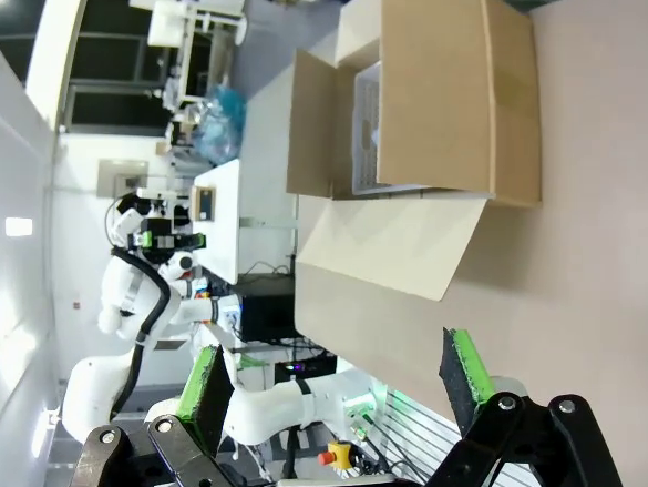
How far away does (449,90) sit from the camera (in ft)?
1.255

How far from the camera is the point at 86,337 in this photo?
4621mm

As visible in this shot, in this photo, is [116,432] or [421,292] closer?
[116,432]

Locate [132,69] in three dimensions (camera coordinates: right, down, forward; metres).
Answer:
(-2.482, -2.287, 4.531)

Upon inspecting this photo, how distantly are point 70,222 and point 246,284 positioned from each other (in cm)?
371.0

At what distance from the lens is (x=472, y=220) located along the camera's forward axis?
398mm

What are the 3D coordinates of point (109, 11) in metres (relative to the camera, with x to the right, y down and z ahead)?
(-2.848, -3.124, 4.243)

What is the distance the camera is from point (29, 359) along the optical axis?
3307mm

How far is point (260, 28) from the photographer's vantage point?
3858 mm

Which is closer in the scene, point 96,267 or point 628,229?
point 628,229

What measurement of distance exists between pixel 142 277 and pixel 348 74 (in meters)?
0.565

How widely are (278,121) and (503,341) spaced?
287.8 cm

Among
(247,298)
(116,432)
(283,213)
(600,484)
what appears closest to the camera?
(600,484)

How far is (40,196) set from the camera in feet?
12.942

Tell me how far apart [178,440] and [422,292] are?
1.107 feet

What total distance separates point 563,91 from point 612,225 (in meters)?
0.171

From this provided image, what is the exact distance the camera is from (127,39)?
4434mm

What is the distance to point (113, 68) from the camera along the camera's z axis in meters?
4.416

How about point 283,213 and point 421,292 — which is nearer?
point 421,292

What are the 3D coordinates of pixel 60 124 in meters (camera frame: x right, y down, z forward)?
(-3.317, -1.526, 4.199)

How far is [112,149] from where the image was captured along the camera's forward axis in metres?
4.566

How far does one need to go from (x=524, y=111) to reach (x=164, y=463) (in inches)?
18.75

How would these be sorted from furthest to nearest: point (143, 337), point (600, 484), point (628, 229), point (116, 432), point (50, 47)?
1. point (50, 47)
2. point (143, 337)
3. point (628, 229)
4. point (116, 432)
5. point (600, 484)
